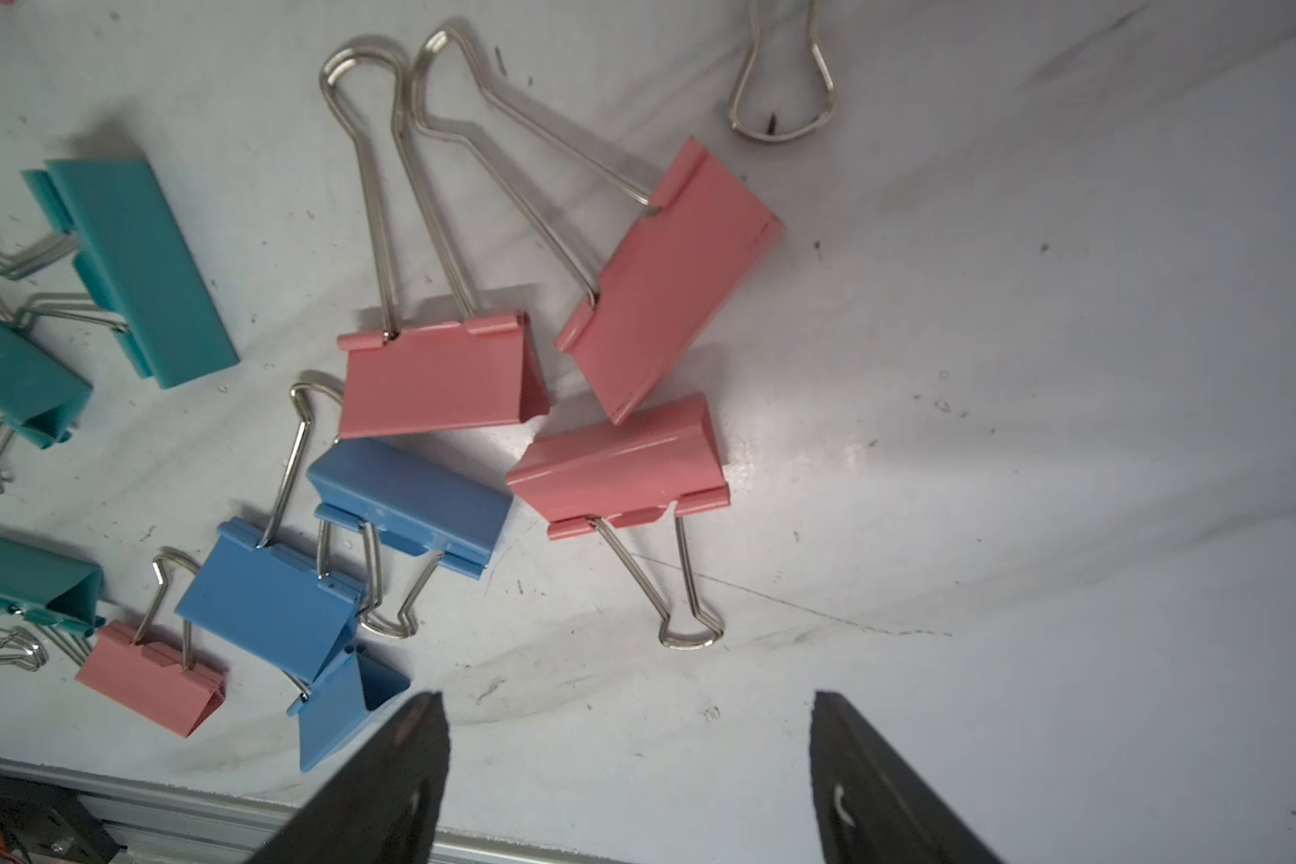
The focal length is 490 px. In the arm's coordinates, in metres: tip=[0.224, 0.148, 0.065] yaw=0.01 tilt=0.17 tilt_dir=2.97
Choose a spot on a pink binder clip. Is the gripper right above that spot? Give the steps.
Pink binder clip: at (706, 230)
Where the gripper would land: (662, 545)
Error right in the picture ≈ 0.008 m
Error up in the picture ≈ 0.081 m
Picture right, in the arm's axes = (cos(yaw), sin(yaw)) = (cos(0.01), sin(0.01)) = (1.000, 0.010)
Picture up, in the arm's axes = (-sin(yaw), cos(yaw)) = (-0.010, 1.000)
Move = error right · picture right + error up · picture up = 0.008 · (1.000, 0.010) + 0.081 · (-0.010, 1.000) = (0.007, 0.081) m
New position = tip + move = (0.224, 0.148) + (0.007, 0.081) = (0.231, 0.229) m
Length of the move = √(0.007² + 0.081²) = 0.081 m
Lined up (within 0.02 m)? 0.081 ≥ 0.02, so no
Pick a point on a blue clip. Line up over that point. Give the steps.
Blue clip: at (355, 684)
Where the gripper would land: (662, 545)
Error right in the picture ≈ -0.108 m
Error up in the picture ≈ -0.064 m
Picture right, in the arm's axes = (cos(yaw), sin(yaw)) = (cos(0.01), sin(0.01)) = (1.000, 0.010)
Picture up, in the arm's axes = (-sin(yaw), cos(yaw)) = (-0.010, 1.000)
Move = error right · picture right + error up · picture up = -0.108 · (1.000, 0.010) + (-0.064) · (-0.010, 1.000) = (-0.107, -0.065) m
New position = tip + move = (0.224, 0.148) + (-0.107, -0.065) = (0.117, 0.083) m
Length of the move = √((-0.107)² + (-0.065)²) = 0.125 m
Lined up before the move (within 0.02 m)? 0.125 ≥ 0.02, so no
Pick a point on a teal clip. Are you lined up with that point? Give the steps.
Teal clip: at (62, 583)
Where the gripper would land: (662, 545)
Error right in the picture ≈ -0.230 m
Error up in the picture ≈ -0.042 m
Picture right, in the arm's axes = (cos(yaw), sin(yaw)) = (cos(0.01), sin(0.01)) = (1.000, 0.010)
Picture up, in the arm's axes = (-sin(yaw), cos(yaw)) = (-0.010, 1.000)
Move = error right · picture right + error up · picture up = -0.230 · (1.000, 0.010) + (-0.042) · (-0.010, 1.000) = (-0.230, -0.044) m
New position = tip + move = (0.224, 0.148) + (-0.230, -0.044) = (-0.006, 0.104) m
Length of the move = √((-0.230)² + (-0.044)²) = 0.234 m
Lined up (within 0.02 m)? 0.234 ≥ 0.02, so no
